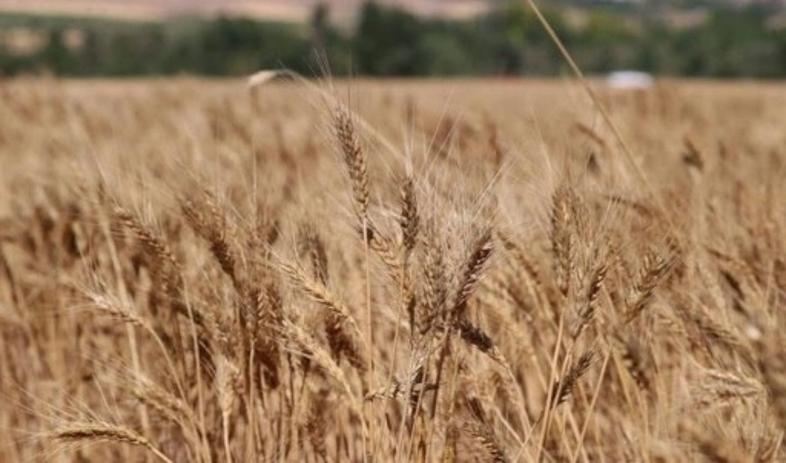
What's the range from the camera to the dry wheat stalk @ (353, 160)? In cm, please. 119.7 centimeters
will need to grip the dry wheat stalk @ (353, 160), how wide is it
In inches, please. 0.6 inches
